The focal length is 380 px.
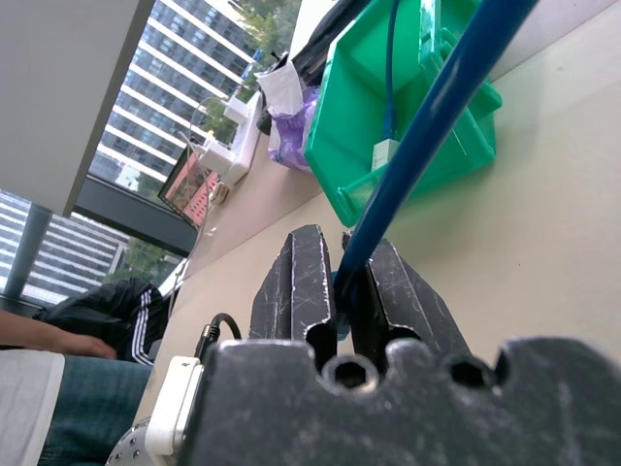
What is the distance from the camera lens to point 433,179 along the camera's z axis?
0.256 metres

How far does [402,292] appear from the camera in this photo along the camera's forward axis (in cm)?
7.1

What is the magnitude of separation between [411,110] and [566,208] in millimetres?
169

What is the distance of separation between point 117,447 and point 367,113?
0.325 metres

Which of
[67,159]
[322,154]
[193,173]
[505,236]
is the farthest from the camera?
[67,159]

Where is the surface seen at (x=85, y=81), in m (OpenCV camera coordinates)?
(-0.520, -0.363, 0.904)

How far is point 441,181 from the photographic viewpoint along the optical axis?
10.01 inches

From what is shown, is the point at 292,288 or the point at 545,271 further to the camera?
the point at 545,271

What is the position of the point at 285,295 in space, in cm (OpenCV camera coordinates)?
(-0.3, 1.2, 7.0)

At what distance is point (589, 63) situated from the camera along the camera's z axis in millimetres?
205

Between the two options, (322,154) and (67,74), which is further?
(67,74)

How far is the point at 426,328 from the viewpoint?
0.213 feet

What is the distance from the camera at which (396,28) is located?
1.026 feet

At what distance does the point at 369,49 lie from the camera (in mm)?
328

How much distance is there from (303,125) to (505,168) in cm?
23.0

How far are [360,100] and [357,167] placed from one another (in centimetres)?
7.1

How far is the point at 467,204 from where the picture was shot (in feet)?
0.786

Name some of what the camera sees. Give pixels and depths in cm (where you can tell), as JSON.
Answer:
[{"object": "seated person", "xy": [58, 388], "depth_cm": 74.7}, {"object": "blue cable", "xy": [437, 108]}]
